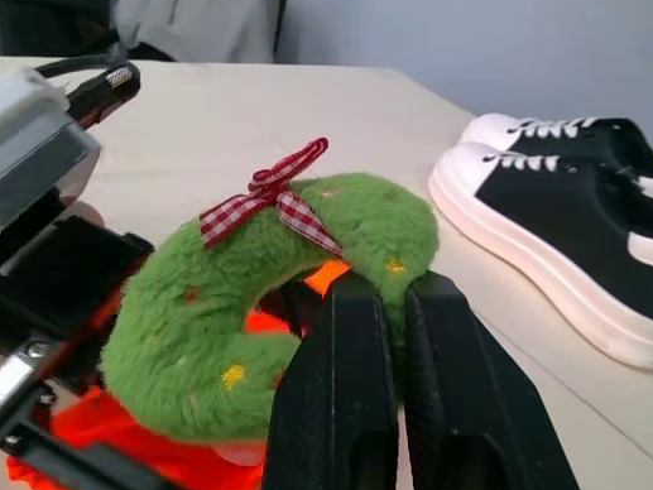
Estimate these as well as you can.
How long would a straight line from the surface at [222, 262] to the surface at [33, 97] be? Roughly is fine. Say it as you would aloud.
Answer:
seven centimetres
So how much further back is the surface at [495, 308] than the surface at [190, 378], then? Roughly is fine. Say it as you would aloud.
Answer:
twenty-seven centimetres
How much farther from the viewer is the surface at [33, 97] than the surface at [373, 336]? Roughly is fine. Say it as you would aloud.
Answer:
six centimetres
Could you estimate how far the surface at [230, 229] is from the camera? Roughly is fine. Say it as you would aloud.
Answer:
eleven centimetres
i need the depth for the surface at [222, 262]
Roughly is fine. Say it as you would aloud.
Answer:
eleven centimetres
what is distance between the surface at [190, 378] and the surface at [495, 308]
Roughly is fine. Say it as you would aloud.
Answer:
thirty-one centimetres
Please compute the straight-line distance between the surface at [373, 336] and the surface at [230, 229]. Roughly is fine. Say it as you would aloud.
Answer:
five centimetres
